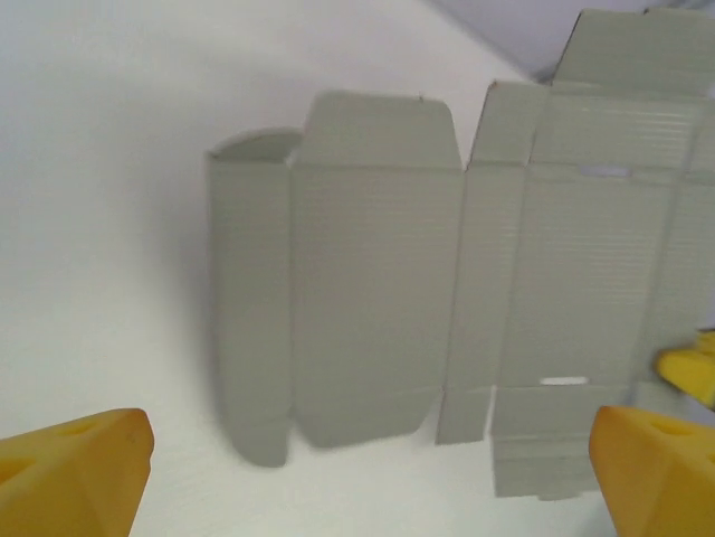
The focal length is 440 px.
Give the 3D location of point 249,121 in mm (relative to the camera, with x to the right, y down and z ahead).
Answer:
(-76, -107, 319)

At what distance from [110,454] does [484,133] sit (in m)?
0.212

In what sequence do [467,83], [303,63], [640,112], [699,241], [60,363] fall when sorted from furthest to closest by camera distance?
1. [467,83]
2. [303,63]
3. [699,241]
4. [640,112]
5. [60,363]

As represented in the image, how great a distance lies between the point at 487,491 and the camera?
1.336ft

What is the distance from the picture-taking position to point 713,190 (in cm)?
25.0

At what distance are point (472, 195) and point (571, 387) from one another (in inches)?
5.95

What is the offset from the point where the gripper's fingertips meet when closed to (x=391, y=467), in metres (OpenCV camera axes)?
(0.027, 0.116, 0.239)

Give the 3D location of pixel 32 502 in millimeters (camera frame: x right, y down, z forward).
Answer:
(-46, 34, 63)

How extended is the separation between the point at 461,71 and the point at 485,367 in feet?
1.553

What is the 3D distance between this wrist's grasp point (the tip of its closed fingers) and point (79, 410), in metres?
0.175

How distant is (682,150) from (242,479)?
1.012ft

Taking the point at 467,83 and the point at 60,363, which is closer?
the point at 60,363

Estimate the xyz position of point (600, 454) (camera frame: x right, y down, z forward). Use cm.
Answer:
(5.1, 3.8, 9.0)

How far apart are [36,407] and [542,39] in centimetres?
78.0

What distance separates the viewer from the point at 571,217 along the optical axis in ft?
0.806

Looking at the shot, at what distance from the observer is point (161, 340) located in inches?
9.37

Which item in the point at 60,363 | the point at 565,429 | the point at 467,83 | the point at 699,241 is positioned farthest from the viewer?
the point at 467,83

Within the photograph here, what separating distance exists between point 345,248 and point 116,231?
12.5 cm

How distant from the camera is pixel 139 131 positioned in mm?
258

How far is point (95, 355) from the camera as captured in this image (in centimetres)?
21.4

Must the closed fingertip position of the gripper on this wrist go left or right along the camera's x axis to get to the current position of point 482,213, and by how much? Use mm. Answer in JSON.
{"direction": "right", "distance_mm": 68}

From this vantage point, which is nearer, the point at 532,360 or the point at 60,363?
the point at 60,363

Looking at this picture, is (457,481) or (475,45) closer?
(457,481)

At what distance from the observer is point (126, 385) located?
0.221 m

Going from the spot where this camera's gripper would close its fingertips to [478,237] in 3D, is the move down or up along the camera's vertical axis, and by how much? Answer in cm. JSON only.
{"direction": "up", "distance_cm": 5.2}

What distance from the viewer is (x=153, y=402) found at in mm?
228

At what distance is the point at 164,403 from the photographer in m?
0.231
